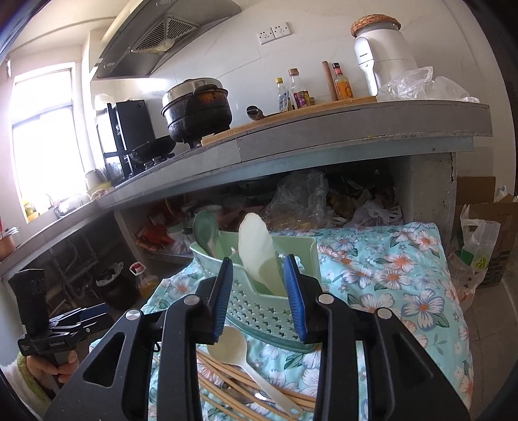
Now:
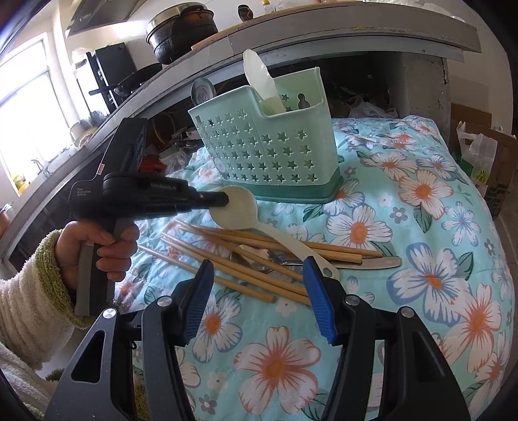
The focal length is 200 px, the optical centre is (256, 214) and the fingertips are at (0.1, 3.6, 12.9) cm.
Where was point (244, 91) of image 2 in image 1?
[239, 269]
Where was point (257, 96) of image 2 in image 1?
[250, 277]
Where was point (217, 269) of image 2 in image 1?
[209, 392]
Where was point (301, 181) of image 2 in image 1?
[286, 337]
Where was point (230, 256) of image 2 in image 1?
[221, 385]
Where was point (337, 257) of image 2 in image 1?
[303, 404]
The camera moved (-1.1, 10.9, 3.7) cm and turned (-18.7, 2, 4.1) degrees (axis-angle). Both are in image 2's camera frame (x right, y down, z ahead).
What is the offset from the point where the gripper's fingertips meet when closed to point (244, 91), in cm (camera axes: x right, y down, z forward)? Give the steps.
In image 1: (239, 269)
Lens distortion: too large to triangulate
Depth by eye ≈ 16.3 cm
Right of the camera ≈ -1.1 cm
Down from the camera ≈ -11.6 cm
From the fingertips = (right, down, depth) - fingertips = (-1.1, -11.6, 16.3) - (0.1, 3.6, 12.9) = (-1.2, -15.2, 3.4) cm
Between the fingers? no
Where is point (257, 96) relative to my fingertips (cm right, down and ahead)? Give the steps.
In image 1: (250, 277)
Lens distortion: too large to triangulate
Depth by eye ≈ 16.4 cm
Right of the camera ≈ 0.1 cm
Down from the camera ≈ -11.0 cm
From the fingertips = (right, down, depth) - fingertips = (0.1, -11.0, 16.4) - (0.1, 3.6, 12.9) = (0.0, -14.6, 3.5) cm
Between the fingers? no
